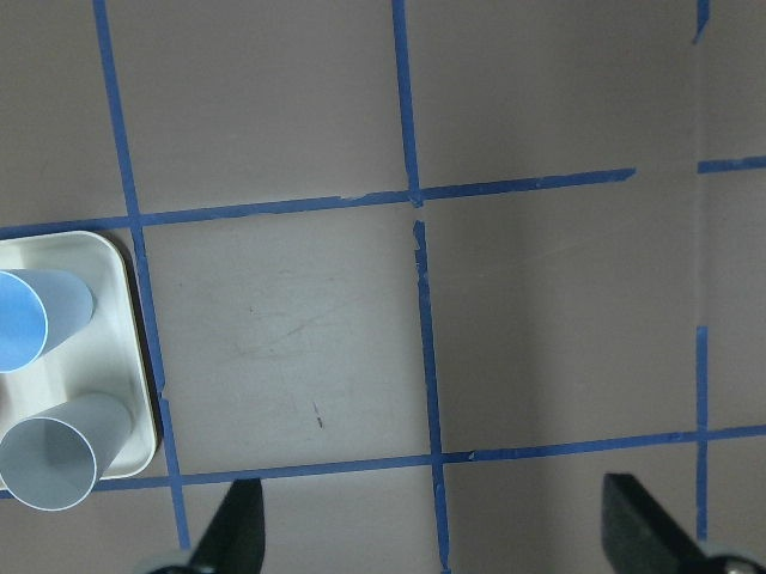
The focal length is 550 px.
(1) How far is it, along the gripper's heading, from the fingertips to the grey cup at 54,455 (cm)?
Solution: 29.5 centimetres.
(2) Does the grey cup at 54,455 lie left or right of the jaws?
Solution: Left, judging by the image.
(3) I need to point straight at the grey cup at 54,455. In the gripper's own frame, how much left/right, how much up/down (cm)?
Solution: Shift 29.6 centimetres left and 11.7 centimetres down.
